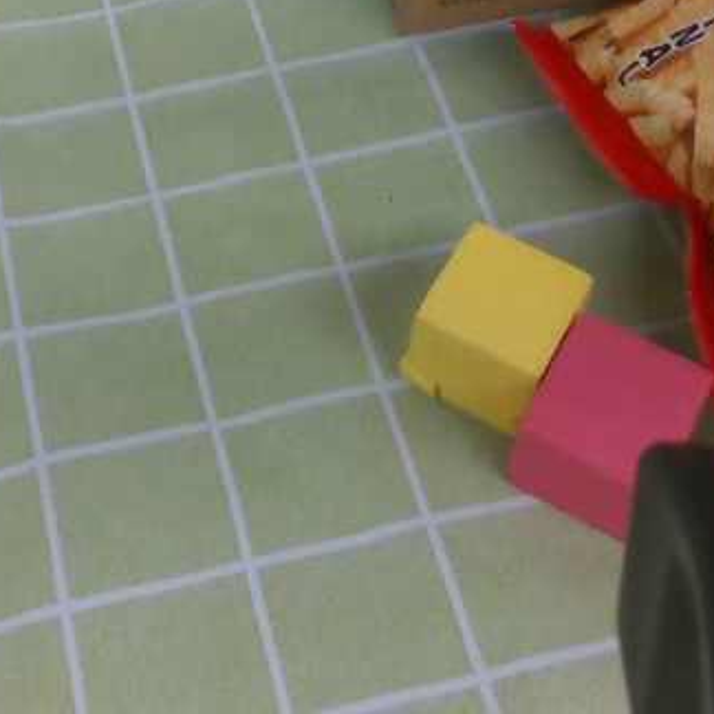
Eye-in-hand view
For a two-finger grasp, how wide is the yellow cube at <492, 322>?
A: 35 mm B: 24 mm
A

